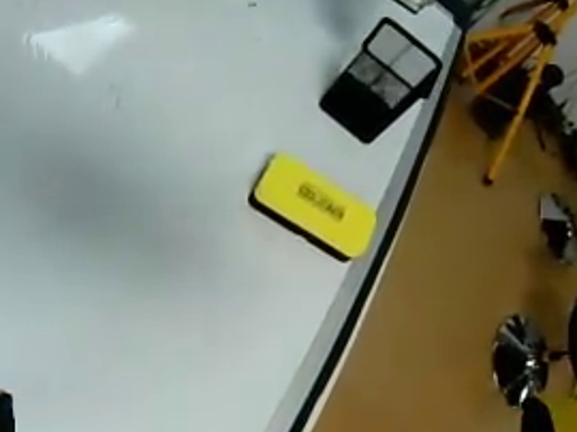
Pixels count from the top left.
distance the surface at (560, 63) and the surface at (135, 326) Somewhere around 272.2 centimeters.
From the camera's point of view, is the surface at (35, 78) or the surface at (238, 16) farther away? The more distant is the surface at (238, 16).
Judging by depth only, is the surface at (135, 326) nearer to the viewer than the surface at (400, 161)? Yes.
